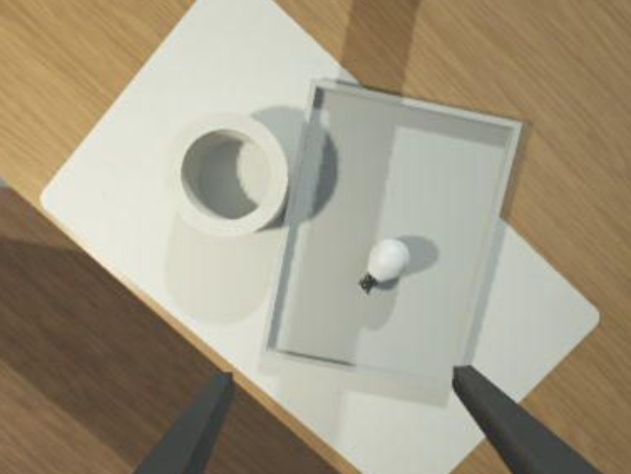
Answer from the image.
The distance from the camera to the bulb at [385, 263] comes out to 12.9 inches.
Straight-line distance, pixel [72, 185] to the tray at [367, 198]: 11.3 inches.
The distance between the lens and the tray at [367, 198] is 14.1 inches.
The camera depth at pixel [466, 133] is 14.0 inches.
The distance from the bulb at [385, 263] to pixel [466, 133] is 5.9 inches.
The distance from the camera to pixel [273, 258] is 14.3 inches.
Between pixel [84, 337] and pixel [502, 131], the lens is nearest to pixel [502, 131].
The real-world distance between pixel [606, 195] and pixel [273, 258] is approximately 13.2 inches.
